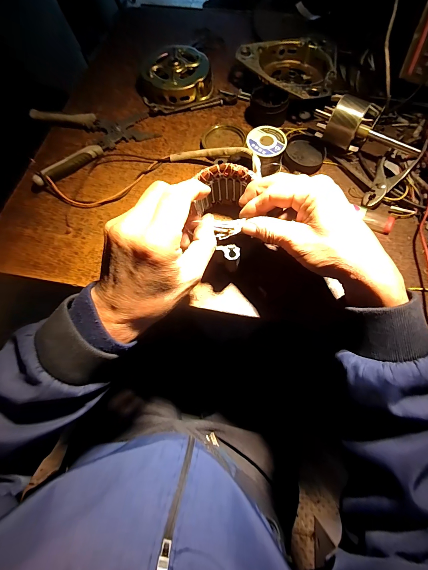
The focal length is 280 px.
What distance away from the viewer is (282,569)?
26.0 centimetres

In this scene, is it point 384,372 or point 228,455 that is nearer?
point 384,372

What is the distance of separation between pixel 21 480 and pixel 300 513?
1.920 ft

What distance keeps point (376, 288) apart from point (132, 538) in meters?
0.304

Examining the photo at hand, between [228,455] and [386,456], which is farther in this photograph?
[228,455]

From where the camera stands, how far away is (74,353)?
0.803 feet

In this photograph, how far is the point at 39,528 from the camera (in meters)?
0.250

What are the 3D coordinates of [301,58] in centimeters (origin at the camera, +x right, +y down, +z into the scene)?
(15.0, -39.6, 43.6)

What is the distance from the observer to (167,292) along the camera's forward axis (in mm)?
237

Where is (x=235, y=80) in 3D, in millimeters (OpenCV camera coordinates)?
(36, -357, 450)

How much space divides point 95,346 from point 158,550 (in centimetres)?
19.1

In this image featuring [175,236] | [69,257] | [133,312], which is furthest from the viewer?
[69,257]

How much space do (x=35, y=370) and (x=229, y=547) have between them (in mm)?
239

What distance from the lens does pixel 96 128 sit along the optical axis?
0.430 meters

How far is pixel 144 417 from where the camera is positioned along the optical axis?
565 mm

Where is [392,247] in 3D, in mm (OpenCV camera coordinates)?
(227, -50, 334)

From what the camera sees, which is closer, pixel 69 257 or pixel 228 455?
pixel 69 257

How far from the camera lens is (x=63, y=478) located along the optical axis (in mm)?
287

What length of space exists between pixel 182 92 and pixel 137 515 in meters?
0.537

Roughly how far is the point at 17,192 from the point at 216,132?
29.7cm

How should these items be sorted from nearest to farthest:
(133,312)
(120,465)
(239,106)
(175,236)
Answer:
(175,236), (133,312), (120,465), (239,106)

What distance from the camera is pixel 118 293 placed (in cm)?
23.3

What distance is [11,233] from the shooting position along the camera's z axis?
15.05 inches
